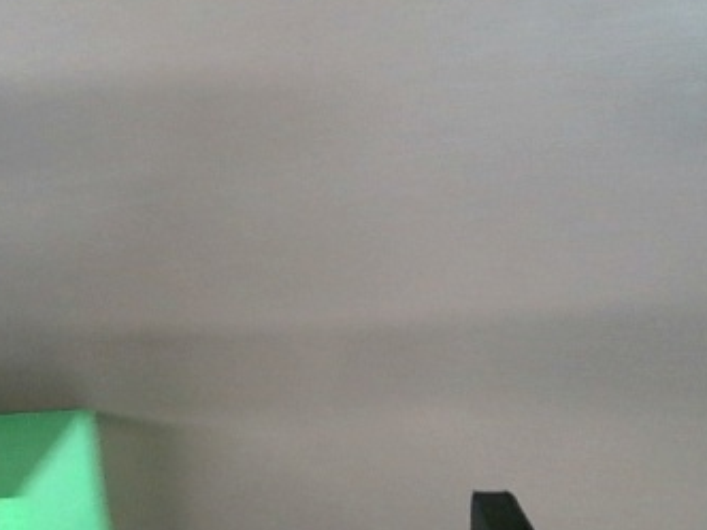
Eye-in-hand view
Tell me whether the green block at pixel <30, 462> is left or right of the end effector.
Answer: Left.
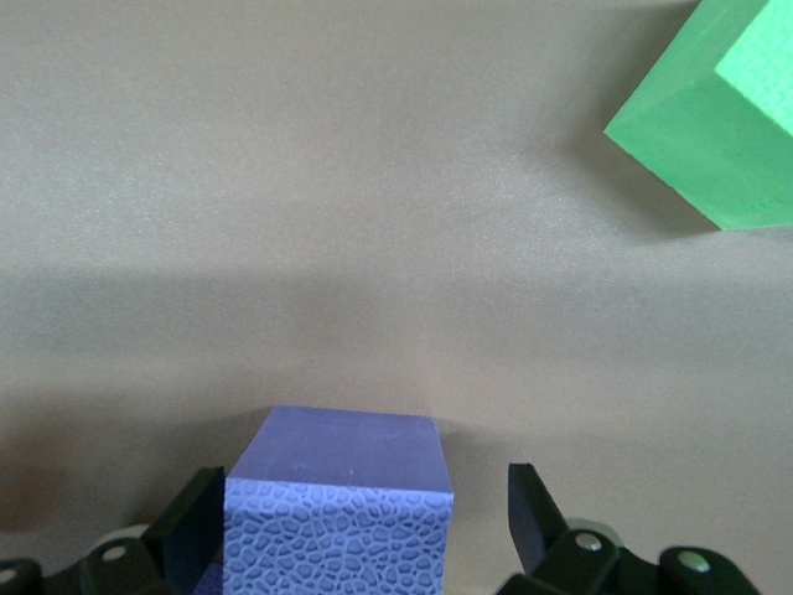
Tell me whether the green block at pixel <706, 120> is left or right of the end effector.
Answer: Right.
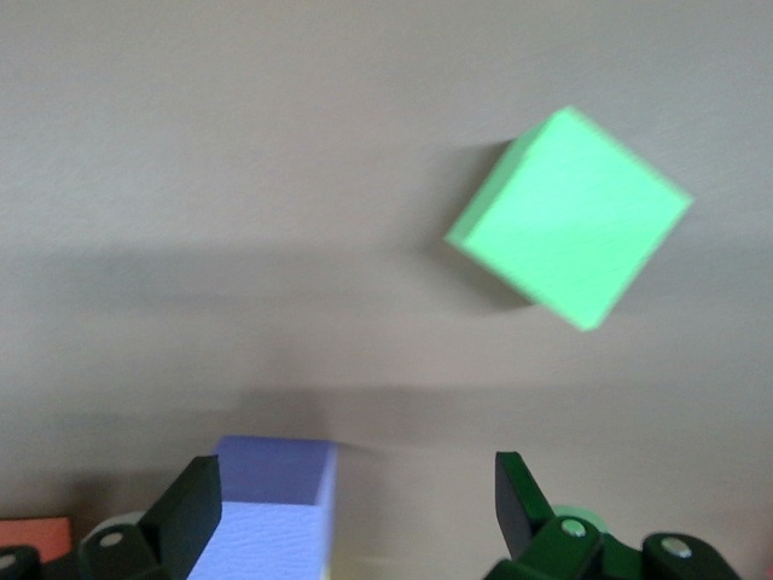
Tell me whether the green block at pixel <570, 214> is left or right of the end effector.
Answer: Right.
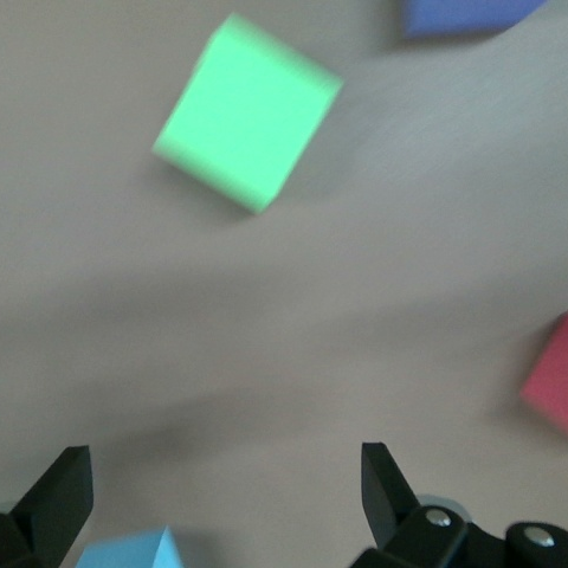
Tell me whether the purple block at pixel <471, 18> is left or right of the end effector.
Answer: Right.
